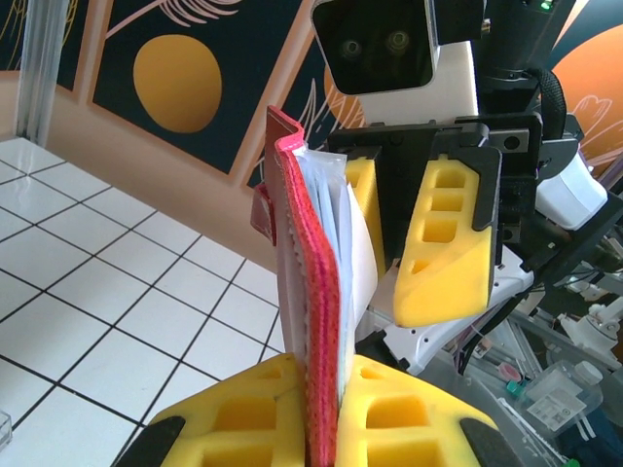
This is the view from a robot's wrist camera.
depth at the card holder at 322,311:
0.066 m
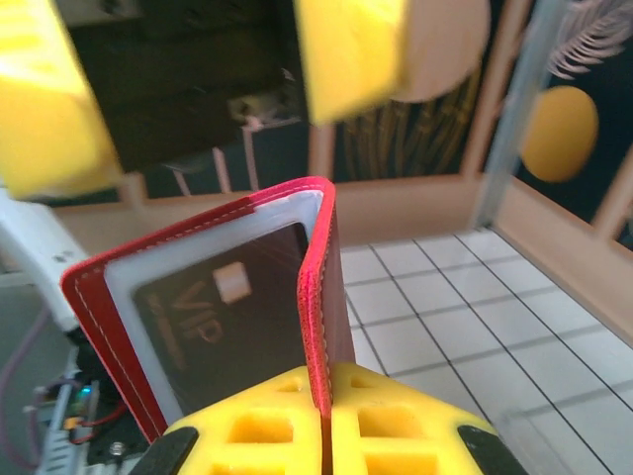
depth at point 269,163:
0.734 m
